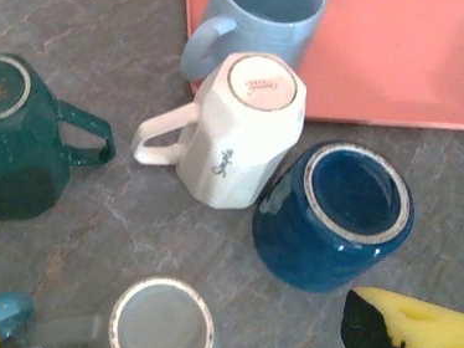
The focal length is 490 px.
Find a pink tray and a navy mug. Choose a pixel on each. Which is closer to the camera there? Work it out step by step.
Pink tray: at (439, 32), depth ≈ 52.2 cm
Navy mug: at (335, 214), depth ≈ 30.4 cm
Depths: 30.4 < 52.2
Answer: navy mug
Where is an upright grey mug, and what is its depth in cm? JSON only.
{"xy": [158, 338], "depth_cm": 24.0}
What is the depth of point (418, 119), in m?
0.449
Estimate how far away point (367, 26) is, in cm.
51.2
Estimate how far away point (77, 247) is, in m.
0.359
